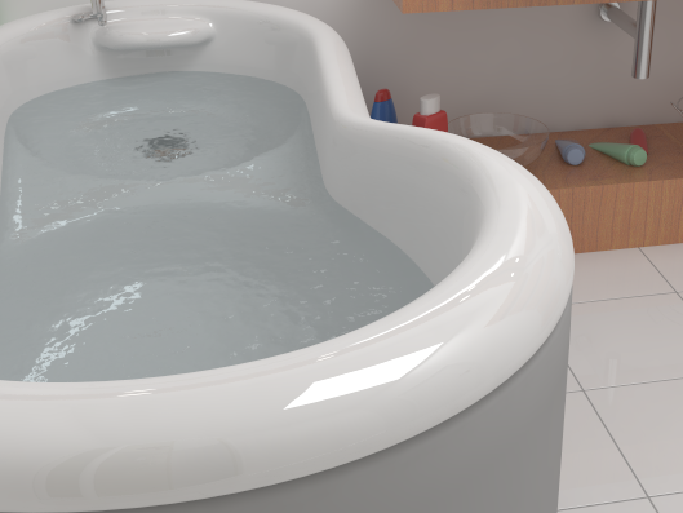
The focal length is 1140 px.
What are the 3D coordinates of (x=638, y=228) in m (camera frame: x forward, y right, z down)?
(2.67, 0.70, -0.07)

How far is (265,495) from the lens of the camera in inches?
39.7

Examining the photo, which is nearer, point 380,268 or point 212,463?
point 212,463

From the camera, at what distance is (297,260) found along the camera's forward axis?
1.71 meters

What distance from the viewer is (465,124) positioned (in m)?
2.78

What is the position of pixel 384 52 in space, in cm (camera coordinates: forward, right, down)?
(277, 10, -48)

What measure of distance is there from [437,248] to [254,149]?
626 mm

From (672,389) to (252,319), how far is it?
38.1 inches

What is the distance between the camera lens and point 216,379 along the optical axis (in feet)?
3.37

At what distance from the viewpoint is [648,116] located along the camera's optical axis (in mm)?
2943

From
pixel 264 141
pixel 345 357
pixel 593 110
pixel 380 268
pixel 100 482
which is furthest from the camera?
pixel 593 110

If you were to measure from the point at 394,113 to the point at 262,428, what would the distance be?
1.78 metres

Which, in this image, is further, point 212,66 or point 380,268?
point 212,66

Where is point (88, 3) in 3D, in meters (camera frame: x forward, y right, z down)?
(2.62, -0.55, -0.55)

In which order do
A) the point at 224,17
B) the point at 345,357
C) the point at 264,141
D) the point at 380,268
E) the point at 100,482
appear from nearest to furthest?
the point at 100,482, the point at 345,357, the point at 380,268, the point at 264,141, the point at 224,17

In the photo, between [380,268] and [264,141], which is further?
[264,141]

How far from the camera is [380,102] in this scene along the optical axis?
2664mm

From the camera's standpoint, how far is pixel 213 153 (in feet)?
6.98

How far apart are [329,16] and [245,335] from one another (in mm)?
1363

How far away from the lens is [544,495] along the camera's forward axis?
1.32 meters

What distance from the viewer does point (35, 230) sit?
1.85 m

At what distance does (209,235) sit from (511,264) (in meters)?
0.70

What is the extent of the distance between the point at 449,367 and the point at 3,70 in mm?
1522
